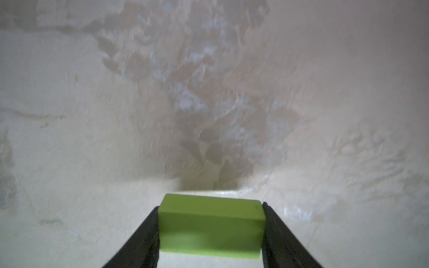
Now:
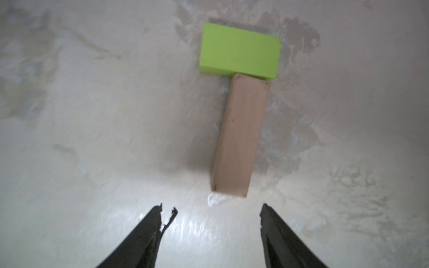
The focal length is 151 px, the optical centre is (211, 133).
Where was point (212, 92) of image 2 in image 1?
[166, 114]
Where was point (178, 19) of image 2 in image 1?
[104, 53]
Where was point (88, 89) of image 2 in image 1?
[47, 159]
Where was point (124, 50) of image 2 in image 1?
[64, 108]
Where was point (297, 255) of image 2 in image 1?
on the gripper
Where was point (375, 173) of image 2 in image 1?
[381, 129]
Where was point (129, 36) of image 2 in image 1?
[63, 92]
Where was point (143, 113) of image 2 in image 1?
[106, 162]
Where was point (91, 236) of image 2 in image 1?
out of view
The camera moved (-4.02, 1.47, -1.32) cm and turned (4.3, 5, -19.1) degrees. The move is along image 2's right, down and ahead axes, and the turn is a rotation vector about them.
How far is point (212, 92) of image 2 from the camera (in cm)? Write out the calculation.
Match in image 1: (166, 114)
Lens distortion: small
Without the rotation = (166, 114) rotated by (-4.3, -5, 19.1) degrees = (159, 109)
Shift in x = 159 - 212 = -53 px
Pixels from centre = 159 - 211 = -52 px
Depth = (focal length · move right - pixels from centre · move ahead) / shift = (151 · (-4.02) - (-52) · (-1.32)) / (-53) = (-607.02 - 68.64) / (-53) = -675.66 / (-53) = 12.7 cm
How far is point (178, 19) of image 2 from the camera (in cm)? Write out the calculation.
Match in image 1: (104, 53)
Lens distortion: small, but non-square pixels can throw off triangulation
Depth by eye ≈ 12.1 cm
